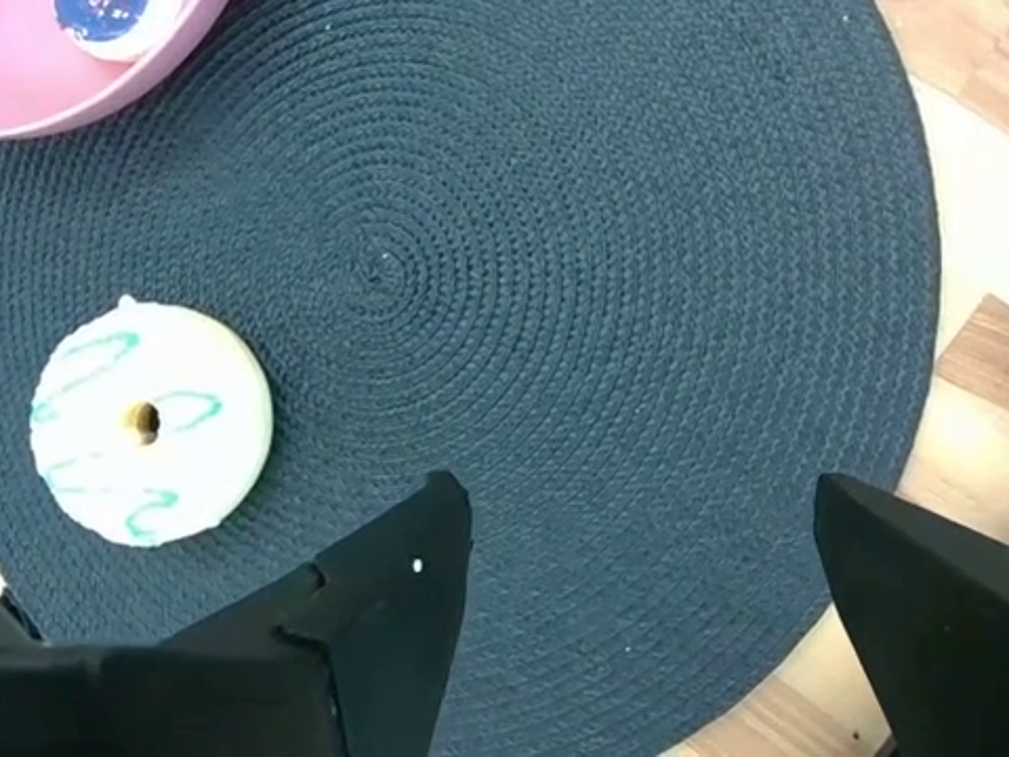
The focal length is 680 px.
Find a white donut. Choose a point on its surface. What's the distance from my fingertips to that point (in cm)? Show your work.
Where the fingertips would meet: pixel (643, 500), depth ≈ 10.9 cm
White donut: pixel (150, 400), depth ≈ 22.7 cm
Ahead = object depth - fingertip depth = 22.7 - 10.9 = 11.8 cm
Right of the fingertips ≈ -15.4 cm
Down from the fingertips ≈ -1.3 cm
Straight-line distance = sqrt(ahead^2 + right^2 + down^2) = sqrt(11.8^2 + (-15.4)^2 + (-1.3)^2) = 19.4 cm
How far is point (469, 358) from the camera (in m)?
0.240
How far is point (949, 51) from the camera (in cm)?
21.6
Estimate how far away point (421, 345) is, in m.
0.243
